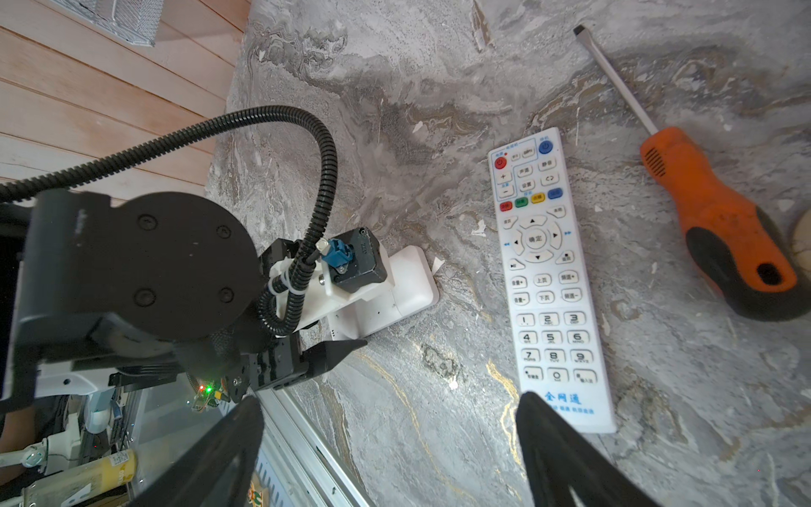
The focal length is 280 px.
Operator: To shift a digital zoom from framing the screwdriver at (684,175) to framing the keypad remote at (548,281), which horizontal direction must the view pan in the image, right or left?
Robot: left
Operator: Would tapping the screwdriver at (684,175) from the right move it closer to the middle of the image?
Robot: yes
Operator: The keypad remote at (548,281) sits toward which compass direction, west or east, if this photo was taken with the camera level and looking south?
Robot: west
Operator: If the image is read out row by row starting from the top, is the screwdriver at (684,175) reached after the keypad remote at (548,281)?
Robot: no
